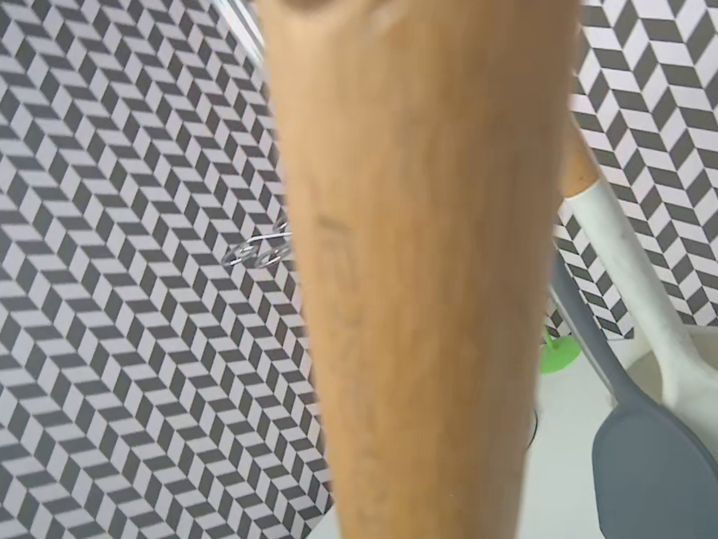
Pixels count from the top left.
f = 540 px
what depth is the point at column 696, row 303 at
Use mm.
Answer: Roughly 532 mm.
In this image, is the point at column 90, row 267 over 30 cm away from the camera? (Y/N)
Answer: Y
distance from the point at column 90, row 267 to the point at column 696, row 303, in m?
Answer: About 0.683 m apart.
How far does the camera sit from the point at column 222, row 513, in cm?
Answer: Roughly 72.0 cm from the viewpoint.
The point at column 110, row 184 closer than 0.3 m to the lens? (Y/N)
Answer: N
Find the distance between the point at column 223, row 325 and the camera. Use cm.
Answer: It's roughly 74.9 cm from the lens.
